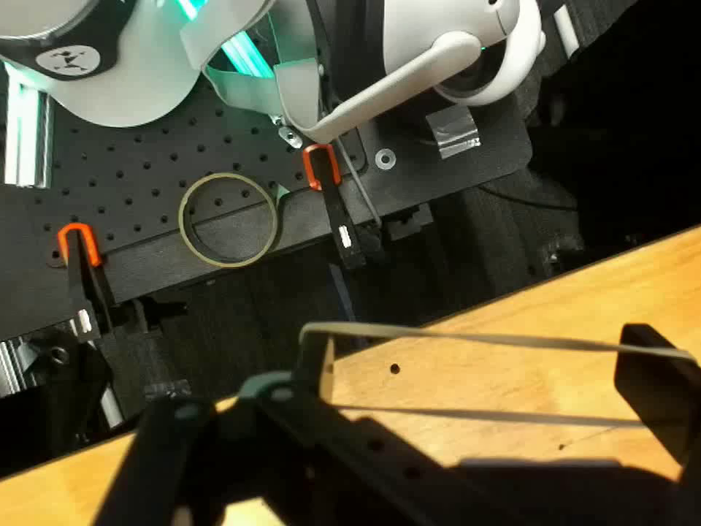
Give me the depth of the tape roll @ <226, 261>. Spell it out.
fifty-one centimetres

Tell me the width of the tape roll @ <226, 261> in the real world. Spell it out.
nine centimetres

Along the viewing direction, how far away is the white headset @ <418, 83>? Spell it out.
thirty-four centimetres

How far is the black bench @ <146, 172> from me, looking through this camera? Spell it out.
fifty-one centimetres

